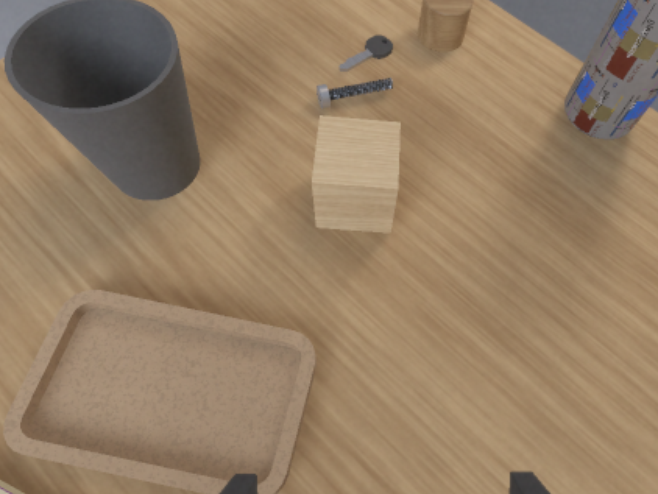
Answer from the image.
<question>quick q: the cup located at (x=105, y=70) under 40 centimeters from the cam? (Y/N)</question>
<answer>Y.</answer>
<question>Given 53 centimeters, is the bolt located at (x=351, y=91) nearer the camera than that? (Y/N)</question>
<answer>Y.</answer>
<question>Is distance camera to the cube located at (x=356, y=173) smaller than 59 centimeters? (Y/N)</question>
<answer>Y.</answer>
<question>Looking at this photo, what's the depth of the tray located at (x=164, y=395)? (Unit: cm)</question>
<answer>It's about 26.1 centimeters away.</answer>
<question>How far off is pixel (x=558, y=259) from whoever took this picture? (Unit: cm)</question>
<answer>29.6 centimeters from the camera.</answer>
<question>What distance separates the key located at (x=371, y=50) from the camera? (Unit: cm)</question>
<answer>Around 38.0 centimeters.</answer>
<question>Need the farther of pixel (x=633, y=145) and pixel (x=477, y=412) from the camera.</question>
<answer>Pixel (x=633, y=145), it's more distant.</answer>
